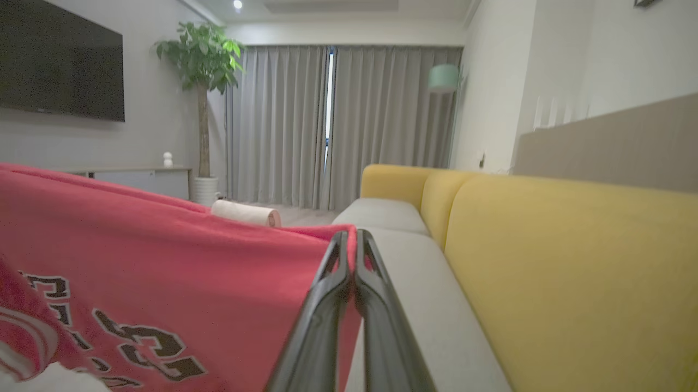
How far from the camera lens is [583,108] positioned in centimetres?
123.3

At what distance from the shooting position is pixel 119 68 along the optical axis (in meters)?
2.104

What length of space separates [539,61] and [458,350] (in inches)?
58.38

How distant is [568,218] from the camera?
436 mm

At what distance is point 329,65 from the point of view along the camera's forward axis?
3291 mm

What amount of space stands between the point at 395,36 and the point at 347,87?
30.45 inches

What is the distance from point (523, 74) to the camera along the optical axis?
1340mm

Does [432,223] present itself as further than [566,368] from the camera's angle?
Yes

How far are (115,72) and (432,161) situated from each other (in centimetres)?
317.7

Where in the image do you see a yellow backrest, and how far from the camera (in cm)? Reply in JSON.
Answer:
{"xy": [572, 272], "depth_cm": 38.6}

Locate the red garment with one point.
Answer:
(164, 261)

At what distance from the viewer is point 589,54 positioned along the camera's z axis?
4.016 ft

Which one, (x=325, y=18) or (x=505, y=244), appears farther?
(x=325, y=18)

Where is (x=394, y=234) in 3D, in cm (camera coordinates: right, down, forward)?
(19.9, 7.6, 118.6)

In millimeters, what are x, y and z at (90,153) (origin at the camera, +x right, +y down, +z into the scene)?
(-2016, -499, 2021)

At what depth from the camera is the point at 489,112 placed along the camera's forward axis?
6.077 feet

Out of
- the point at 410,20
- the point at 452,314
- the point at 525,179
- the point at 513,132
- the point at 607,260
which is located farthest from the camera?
the point at 410,20

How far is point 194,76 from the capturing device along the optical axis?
2798 millimetres

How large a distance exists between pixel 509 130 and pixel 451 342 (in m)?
1.378
